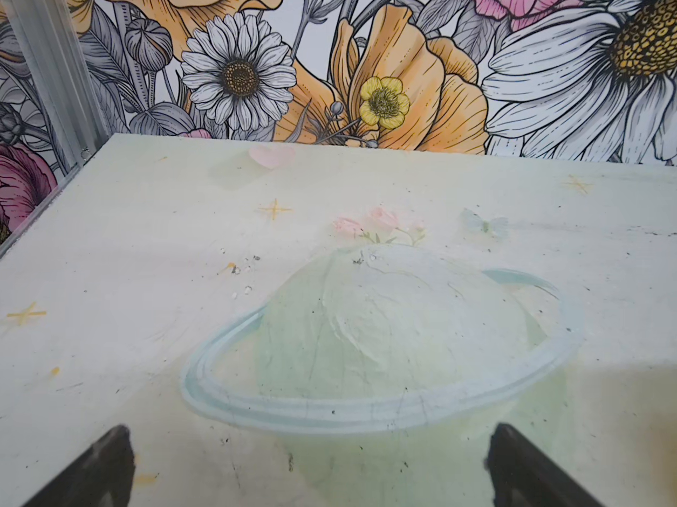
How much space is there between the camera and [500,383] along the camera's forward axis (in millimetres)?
231

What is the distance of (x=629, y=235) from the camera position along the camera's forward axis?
1.161 feet

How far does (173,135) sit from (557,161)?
0.471 meters

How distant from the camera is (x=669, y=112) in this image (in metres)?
0.448

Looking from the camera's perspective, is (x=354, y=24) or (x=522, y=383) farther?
(x=354, y=24)

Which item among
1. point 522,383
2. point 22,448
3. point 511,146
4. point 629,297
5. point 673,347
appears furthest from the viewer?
point 511,146

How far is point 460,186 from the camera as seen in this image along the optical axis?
1.285 ft

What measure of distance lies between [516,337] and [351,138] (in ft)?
0.966

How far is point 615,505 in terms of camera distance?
19.1cm

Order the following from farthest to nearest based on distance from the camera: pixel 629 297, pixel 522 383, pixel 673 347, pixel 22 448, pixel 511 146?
1. pixel 511 146
2. pixel 629 297
3. pixel 673 347
4. pixel 522 383
5. pixel 22 448

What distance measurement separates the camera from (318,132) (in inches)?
17.79

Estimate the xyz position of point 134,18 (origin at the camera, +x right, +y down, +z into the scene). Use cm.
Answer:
(-22.0, -23.6, 37.0)

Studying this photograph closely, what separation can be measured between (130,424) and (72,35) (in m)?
0.401

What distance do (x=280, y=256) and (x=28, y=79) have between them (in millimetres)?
330

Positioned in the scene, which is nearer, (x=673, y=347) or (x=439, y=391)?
(x=439, y=391)

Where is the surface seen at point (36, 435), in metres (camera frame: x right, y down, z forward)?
(-0.158, 0.089, 0.182)

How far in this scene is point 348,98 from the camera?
427 millimetres

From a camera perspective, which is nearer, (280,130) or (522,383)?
(522,383)

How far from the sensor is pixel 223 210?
1.076 ft

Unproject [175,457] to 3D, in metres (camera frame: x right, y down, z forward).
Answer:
(-0.084, 0.097, 0.183)

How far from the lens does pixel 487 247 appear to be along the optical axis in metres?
0.324

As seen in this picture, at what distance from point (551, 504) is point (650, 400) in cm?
21.6

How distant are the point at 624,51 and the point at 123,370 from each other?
548 mm
